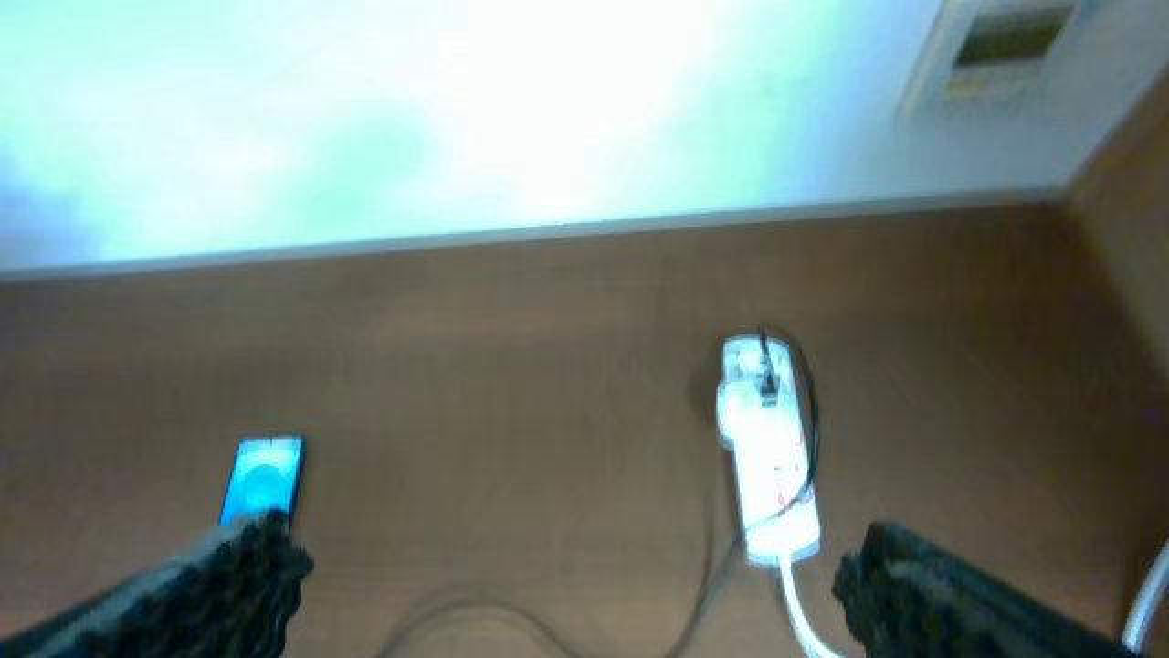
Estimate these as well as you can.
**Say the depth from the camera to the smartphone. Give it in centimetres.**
61.8

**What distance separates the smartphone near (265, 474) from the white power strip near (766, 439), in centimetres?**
51.1

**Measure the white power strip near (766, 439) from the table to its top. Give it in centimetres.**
5.9

